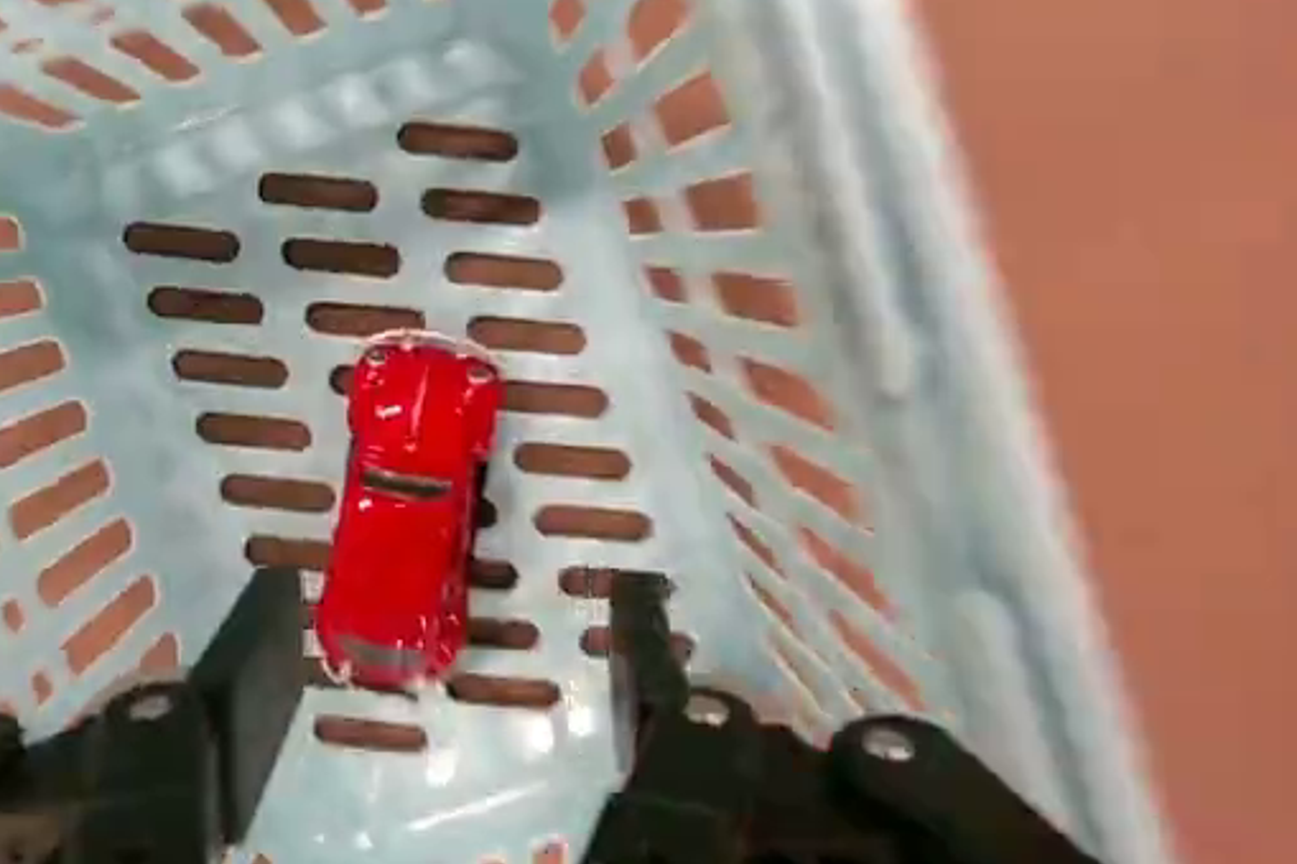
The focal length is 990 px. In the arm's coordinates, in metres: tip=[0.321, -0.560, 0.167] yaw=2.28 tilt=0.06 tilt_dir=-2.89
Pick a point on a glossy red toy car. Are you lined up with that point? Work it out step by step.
Glossy red toy car: at (414, 511)
Going straight down, the gripper lands at: (479, 439)
Gap right in the image ≈ -0.019 m
Gap up in the image ≈ -0.019 m
Image right, in the arm's axes = (cos(yaw), sin(yaw)) = (cos(2.28), sin(2.28)) = (-0.651, 0.759)
Image up, in the arm's axes = (-sin(yaw), cos(yaw)) = (-0.759, -0.651)
Move = gap right * image right + gap up * image up = -0.019 * (-0.651, 0.759) + (-0.019) * (-0.759, -0.651) = (0.027, -0.002) m
New position = tip + move = (0.321, -0.560) + (0.027, -0.002) = (0.348, -0.562) m
Length of the move = sqrt(0.027^2 + (-0.002)^2) = 0.027 m
Lined up (within 0.02 m)? 0.027 >= 0.02, so no
